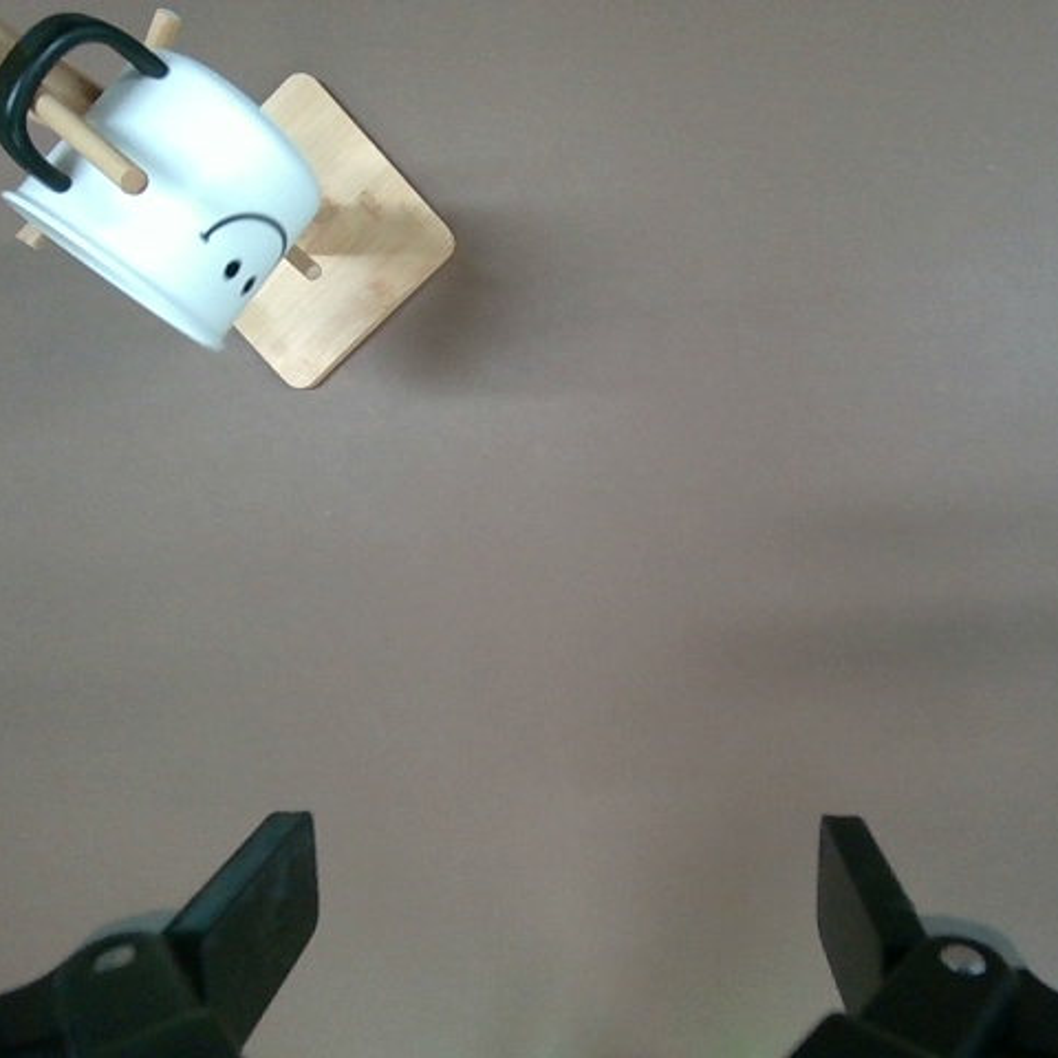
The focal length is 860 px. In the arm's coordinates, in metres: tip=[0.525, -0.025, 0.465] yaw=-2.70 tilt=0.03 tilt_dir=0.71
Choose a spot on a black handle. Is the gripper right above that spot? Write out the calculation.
Black handle: at (25, 67)
Where the gripper would land: (628, 561)
Offset right in the image: about -0.195 m
Offset up in the image: about 0.214 m
Image right, in the arm's axes = (cos(yaw), sin(yaw)) = (cos(-2.70), sin(-2.70)) = (-0.904, -0.427)
Image up, in the arm's axes = (-sin(yaw), cos(yaw)) = (0.427, -0.904)
Move = offset right * image right + offset up * image up = -0.195 * (-0.904, -0.427) + 0.214 * (0.427, -0.904) = (0.268, -0.110) m
Goal = tip + move = (0.525, -0.025) + (0.268, -0.110) = (0.793, -0.135) m
Length of the move = sqrt(0.268^2 + (-0.110)^2) = 0.290 m
Lined up (within 0.02 m)? 0.290 >= 0.02, so no
